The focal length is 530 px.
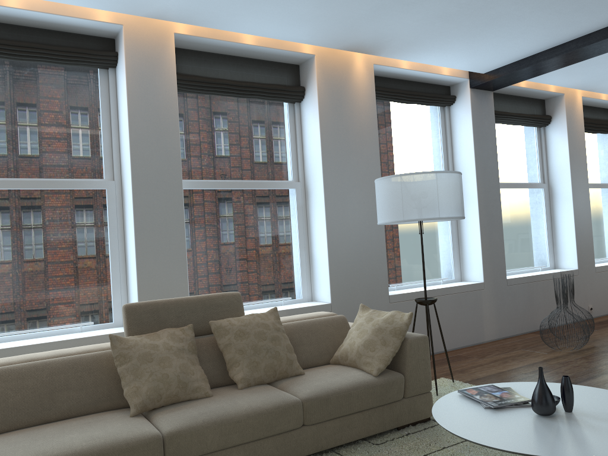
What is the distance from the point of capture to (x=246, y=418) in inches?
110

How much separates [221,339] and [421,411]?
1.38 metres

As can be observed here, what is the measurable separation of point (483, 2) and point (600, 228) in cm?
516

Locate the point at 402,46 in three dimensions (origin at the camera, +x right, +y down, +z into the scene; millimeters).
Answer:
(905, -1671, 4852)

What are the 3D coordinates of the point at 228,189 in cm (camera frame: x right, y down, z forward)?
(-68, -35, 477)

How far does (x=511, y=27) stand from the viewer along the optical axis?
4563 millimetres

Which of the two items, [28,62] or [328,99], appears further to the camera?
[328,99]

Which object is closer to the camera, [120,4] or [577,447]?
[577,447]

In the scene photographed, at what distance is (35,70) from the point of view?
4031 mm

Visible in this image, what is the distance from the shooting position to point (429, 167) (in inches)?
241

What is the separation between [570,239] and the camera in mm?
6988

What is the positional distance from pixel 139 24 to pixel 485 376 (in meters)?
4.06

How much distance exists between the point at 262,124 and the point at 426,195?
72.8 inches

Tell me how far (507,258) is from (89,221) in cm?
501

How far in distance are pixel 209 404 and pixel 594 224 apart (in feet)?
22.6

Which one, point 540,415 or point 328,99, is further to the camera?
point 328,99

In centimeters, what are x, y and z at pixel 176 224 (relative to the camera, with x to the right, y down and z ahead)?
(-100, -3, 415)

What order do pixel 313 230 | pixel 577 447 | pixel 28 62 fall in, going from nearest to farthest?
pixel 577 447
pixel 28 62
pixel 313 230

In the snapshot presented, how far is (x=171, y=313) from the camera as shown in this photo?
10.9 feet

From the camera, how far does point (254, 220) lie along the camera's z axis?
4.88 metres

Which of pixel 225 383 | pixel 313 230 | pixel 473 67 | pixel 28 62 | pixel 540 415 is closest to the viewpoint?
pixel 540 415

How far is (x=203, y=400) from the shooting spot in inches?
117

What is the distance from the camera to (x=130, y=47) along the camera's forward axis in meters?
4.05
